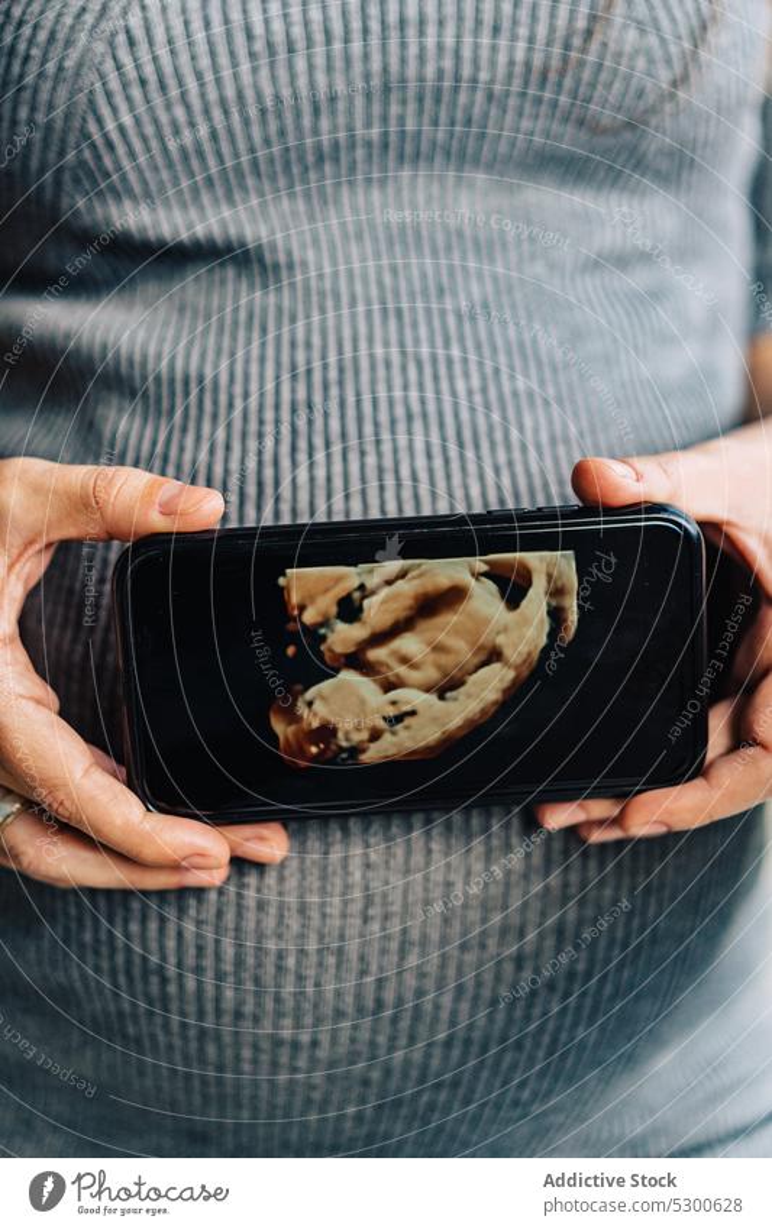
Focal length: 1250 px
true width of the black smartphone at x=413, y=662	0.074 meters.
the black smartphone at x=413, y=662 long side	0.150 meters.
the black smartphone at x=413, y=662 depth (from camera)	0.320 meters.
